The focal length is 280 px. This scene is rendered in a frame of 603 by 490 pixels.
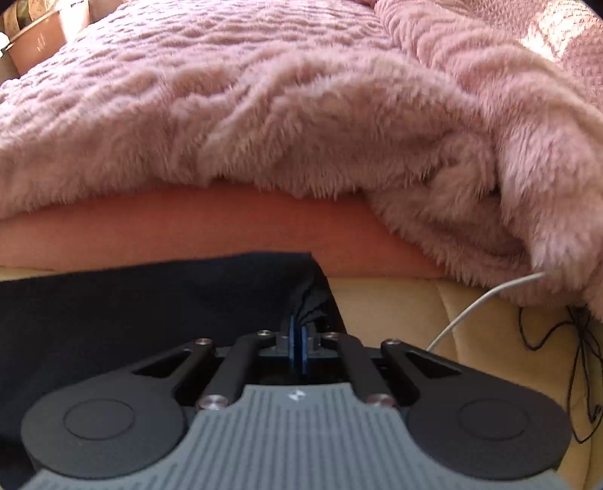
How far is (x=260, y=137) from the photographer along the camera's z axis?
18.4 centimetres

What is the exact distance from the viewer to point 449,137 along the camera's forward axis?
0.537ft

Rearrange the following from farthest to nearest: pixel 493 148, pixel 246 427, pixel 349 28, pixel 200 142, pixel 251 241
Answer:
pixel 349 28 → pixel 251 241 → pixel 200 142 → pixel 493 148 → pixel 246 427

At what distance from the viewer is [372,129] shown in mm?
173

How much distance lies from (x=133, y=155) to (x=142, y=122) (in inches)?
1.13

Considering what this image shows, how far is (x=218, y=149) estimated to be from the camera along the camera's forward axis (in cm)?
18.9

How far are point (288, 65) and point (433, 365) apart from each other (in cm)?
21.3

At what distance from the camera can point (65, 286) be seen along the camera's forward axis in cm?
18.1

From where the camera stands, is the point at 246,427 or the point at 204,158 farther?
the point at 204,158

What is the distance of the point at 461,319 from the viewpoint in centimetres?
18.9

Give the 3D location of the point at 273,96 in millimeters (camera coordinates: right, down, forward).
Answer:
(-18, -109, 174)

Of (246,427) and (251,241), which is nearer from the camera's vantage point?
(246,427)

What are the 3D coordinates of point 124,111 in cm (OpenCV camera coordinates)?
(-14.5, -11.8, 18.0)

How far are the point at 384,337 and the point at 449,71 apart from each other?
0.750 ft

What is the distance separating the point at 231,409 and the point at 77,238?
0.864ft

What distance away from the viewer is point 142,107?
0.185m

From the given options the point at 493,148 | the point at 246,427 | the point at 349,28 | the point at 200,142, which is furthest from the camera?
the point at 349,28

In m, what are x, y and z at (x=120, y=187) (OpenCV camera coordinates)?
(-0.161, -0.059, 0.212)

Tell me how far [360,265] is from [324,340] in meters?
0.124

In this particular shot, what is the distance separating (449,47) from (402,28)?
0.190 meters

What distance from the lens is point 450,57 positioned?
0.179 metres

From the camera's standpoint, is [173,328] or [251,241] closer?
[173,328]

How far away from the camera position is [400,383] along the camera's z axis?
6.9 cm
